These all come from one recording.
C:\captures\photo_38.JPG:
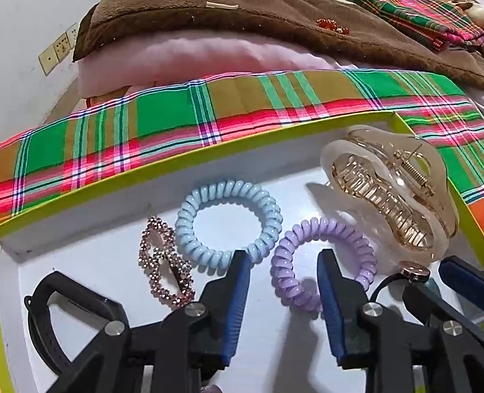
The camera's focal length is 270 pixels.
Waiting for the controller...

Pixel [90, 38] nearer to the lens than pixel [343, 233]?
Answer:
no
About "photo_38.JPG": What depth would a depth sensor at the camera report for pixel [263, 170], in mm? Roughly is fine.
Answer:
158
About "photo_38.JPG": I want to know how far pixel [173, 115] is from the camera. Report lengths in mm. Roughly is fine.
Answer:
191
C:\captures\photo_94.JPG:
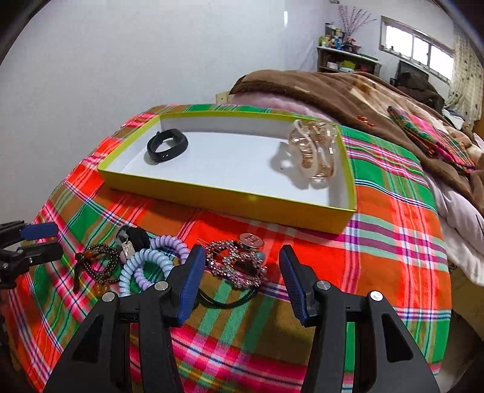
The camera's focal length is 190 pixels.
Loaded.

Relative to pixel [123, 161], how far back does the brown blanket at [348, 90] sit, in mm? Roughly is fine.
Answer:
229
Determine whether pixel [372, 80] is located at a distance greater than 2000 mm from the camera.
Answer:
no
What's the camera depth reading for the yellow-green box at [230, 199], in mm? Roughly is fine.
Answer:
148
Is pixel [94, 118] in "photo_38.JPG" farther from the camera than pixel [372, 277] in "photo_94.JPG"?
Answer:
yes
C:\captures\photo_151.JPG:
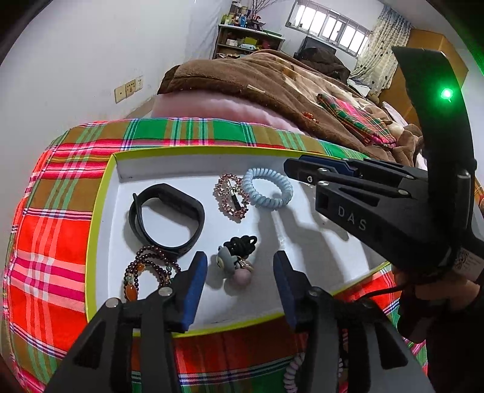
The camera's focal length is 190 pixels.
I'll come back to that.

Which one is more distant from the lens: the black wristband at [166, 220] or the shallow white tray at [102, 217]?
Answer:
black wristband
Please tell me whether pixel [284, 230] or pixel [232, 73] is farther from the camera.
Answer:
pixel [232, 73]
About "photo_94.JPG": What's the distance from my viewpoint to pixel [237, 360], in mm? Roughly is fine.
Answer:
87
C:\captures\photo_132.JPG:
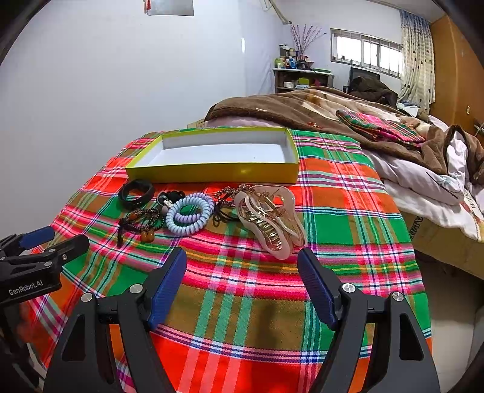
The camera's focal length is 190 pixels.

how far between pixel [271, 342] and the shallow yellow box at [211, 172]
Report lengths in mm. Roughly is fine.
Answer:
223
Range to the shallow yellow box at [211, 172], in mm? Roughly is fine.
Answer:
262
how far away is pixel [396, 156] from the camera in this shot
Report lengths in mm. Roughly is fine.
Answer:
399
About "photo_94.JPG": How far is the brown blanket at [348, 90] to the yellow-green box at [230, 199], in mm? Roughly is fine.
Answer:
595
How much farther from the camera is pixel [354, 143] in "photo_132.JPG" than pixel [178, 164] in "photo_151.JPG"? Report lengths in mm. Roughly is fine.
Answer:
189
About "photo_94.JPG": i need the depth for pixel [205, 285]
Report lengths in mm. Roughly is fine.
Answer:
123
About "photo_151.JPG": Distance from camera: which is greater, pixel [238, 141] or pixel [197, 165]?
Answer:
pixel [238, 141]
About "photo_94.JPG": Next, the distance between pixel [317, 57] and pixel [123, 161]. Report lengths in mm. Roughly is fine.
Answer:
2351
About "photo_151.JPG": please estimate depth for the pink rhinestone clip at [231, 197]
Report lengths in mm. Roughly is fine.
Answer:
177
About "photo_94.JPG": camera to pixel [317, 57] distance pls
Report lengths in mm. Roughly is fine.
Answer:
1540
